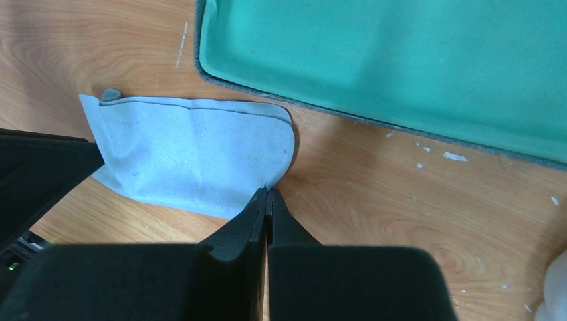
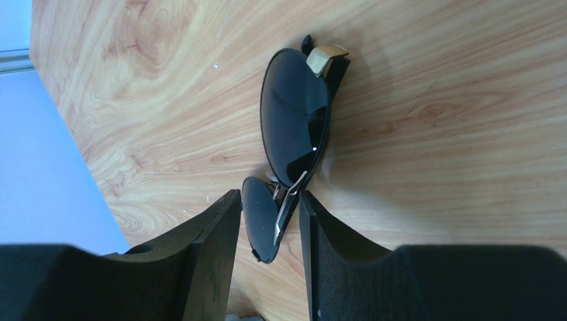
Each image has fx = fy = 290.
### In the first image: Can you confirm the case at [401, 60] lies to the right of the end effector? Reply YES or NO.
YES.

